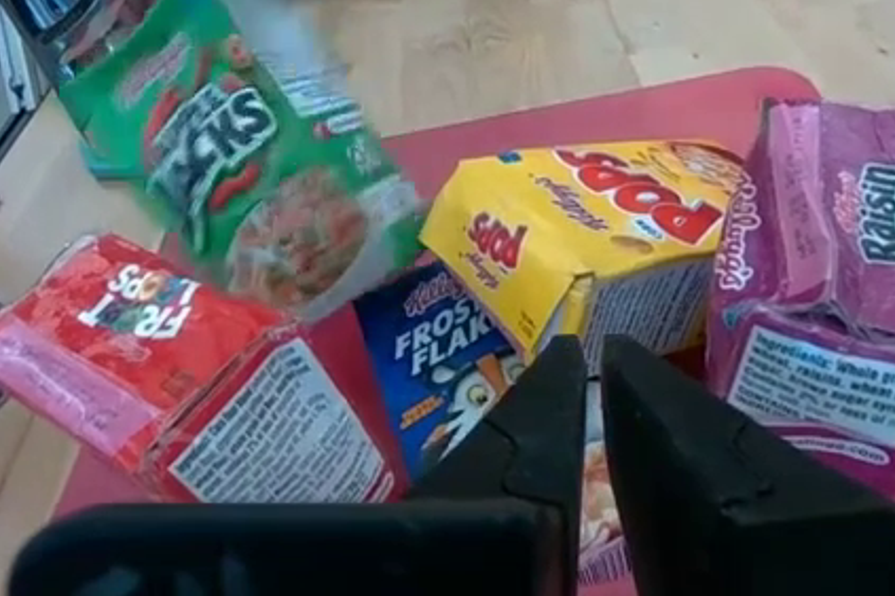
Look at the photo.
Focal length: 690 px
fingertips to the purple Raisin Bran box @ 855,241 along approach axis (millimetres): 28
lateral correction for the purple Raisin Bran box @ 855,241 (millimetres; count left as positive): -54
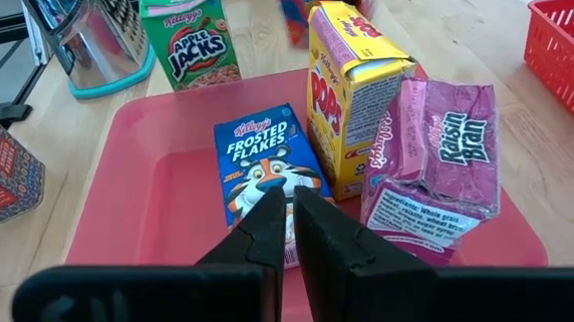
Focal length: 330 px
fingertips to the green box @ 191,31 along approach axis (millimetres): 219
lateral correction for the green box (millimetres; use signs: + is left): 69
